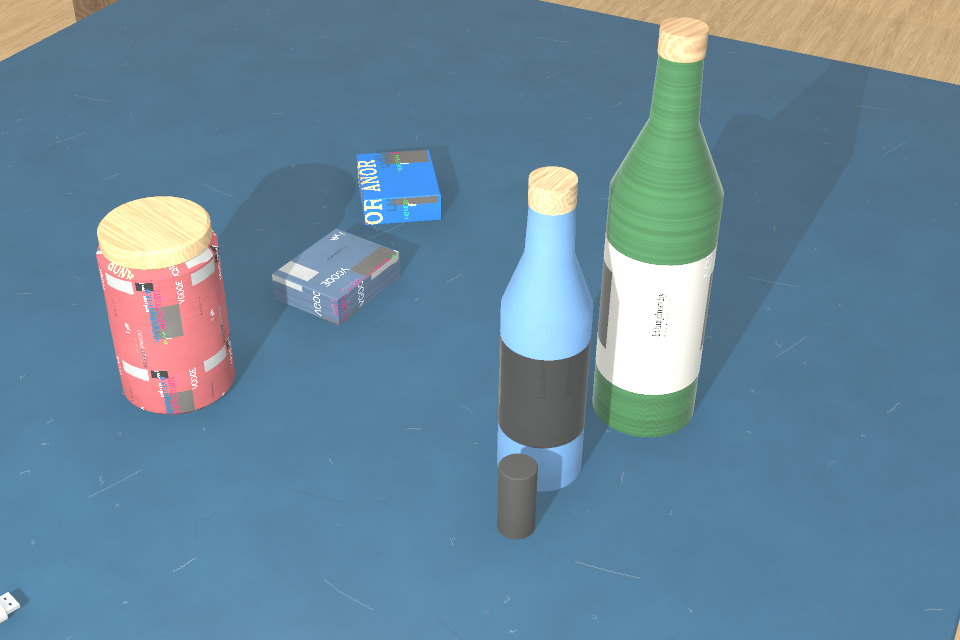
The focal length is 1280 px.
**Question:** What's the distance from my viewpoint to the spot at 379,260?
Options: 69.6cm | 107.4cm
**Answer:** 107.4cm

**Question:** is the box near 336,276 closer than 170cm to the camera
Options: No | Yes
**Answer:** Yes

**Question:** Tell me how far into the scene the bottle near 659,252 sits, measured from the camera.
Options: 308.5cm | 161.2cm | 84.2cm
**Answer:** 84.2cm

